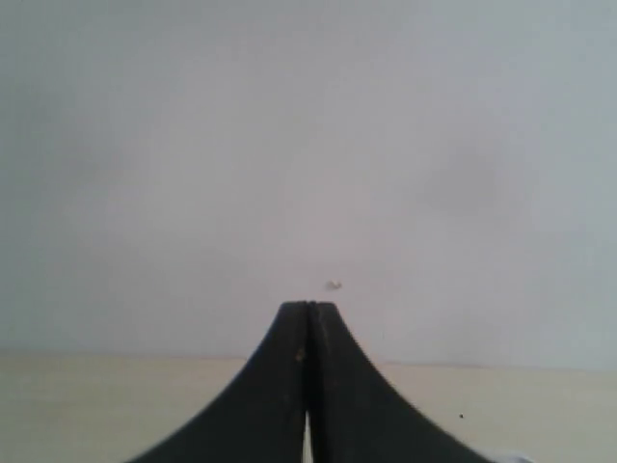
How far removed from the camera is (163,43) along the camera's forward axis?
0.549m

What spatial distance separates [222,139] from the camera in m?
0.592

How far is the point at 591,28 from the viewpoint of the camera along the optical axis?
0.600 m

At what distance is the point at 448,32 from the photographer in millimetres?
583

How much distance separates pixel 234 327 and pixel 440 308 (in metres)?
0.307

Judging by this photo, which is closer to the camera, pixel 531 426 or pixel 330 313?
pixel 330 313

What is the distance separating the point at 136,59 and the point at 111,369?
412 millimetres

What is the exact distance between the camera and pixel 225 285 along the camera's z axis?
2.176ft

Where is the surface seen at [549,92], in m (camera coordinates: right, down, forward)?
(0.314, -0.153, 0.622)

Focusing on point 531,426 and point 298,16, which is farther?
point 531,426

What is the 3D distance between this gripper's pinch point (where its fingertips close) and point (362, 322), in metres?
0.611

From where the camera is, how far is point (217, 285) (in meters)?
0.661

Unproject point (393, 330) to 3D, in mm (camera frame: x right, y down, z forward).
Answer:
(131, 183, 719)

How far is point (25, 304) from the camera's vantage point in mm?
637

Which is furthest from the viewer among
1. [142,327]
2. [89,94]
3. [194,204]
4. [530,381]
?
[530,381]

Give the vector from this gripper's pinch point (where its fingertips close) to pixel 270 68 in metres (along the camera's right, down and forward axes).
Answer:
(-0.046, -0.201, 0.453)

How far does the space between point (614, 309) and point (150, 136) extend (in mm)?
730

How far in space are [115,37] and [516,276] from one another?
62.7cm

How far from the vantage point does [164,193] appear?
23.94 inches

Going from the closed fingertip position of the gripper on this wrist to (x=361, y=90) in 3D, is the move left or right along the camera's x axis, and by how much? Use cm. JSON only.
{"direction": "right", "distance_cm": 6.6}

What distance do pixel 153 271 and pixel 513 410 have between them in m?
0.533

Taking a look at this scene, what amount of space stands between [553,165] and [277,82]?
39.5cm

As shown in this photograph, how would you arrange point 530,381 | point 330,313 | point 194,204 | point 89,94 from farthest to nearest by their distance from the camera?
point 530,381 → point 194,204 → point 89,94 → point 330,313

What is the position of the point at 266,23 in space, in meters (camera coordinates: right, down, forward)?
(-0.047, -0.216, 0.555)

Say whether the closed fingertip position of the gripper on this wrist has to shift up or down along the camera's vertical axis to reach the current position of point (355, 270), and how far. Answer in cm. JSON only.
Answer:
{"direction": "down", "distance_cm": 5.5}

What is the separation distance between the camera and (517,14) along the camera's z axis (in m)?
0.584
